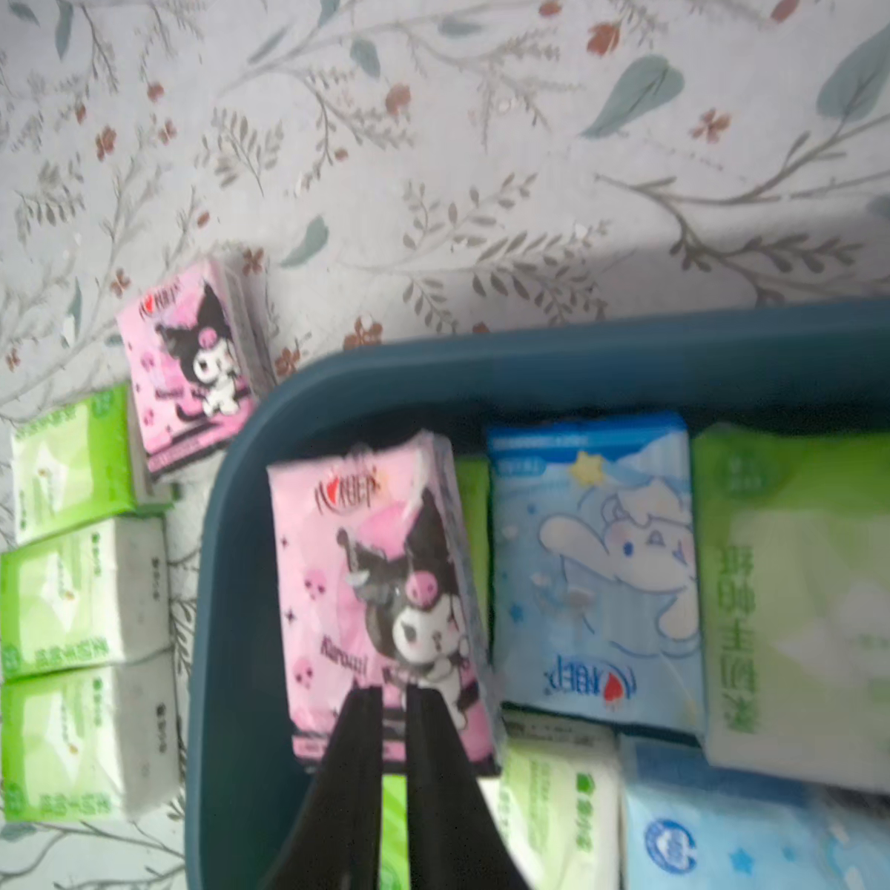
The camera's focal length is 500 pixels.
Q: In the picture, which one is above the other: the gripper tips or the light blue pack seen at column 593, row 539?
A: The light blue pack seen at column 593, row 539 appears above the gripper tips in the picture.
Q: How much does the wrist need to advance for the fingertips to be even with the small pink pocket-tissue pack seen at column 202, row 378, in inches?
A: Still 4.7 inches.
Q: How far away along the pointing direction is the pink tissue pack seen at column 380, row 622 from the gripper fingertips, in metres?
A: About 0.024 metres along the axis.
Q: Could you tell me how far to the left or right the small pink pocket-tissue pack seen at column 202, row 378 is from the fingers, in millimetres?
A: About 75 millimetres to the left.
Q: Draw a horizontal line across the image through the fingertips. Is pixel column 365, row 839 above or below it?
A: In the image, pixel column 365, row 839 is below the fingertips.
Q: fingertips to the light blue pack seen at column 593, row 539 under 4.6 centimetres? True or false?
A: False.
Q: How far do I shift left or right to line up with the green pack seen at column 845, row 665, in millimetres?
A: Something like 98 millimetres to the right.
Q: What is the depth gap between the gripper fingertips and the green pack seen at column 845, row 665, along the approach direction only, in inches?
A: Looks like 0.6 inches.
